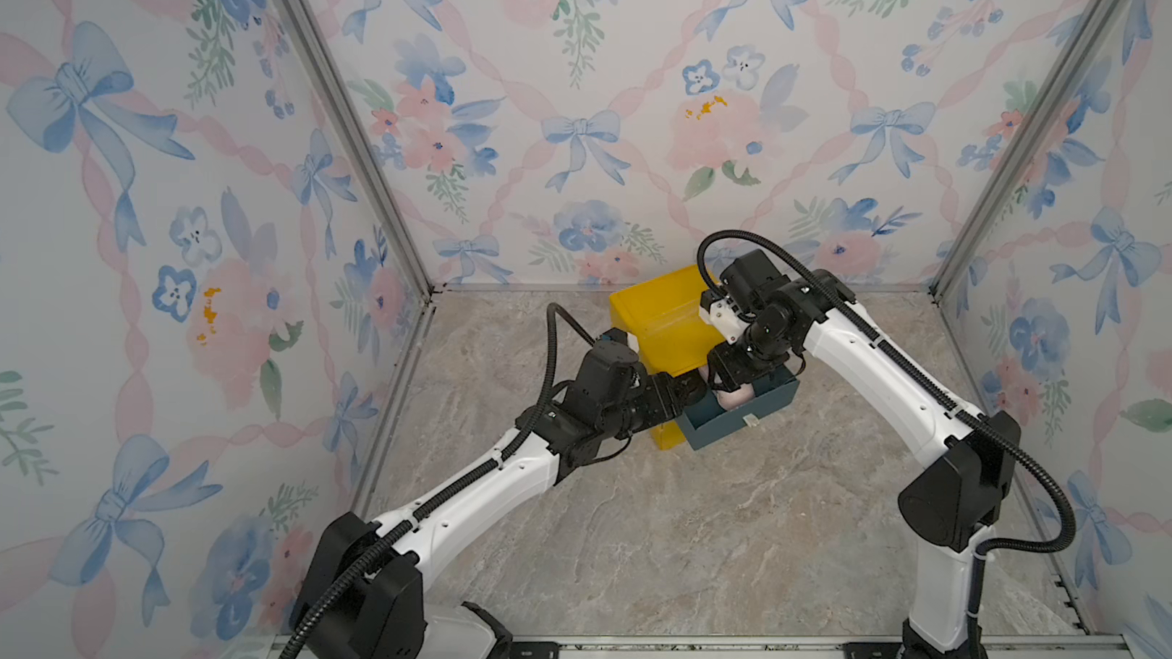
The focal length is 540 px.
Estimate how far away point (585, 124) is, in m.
0.98
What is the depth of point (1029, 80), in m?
0.91
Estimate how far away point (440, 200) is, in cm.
109.7
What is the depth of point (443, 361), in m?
1.11
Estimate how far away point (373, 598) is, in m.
0.41
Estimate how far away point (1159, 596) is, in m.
0.73
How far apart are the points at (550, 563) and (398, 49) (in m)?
0.86
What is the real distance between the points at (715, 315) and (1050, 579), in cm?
67.3
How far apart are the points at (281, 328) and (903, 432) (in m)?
0.83
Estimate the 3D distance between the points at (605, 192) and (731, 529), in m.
0.68
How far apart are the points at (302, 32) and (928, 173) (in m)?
1.10
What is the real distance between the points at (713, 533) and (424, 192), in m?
0.85
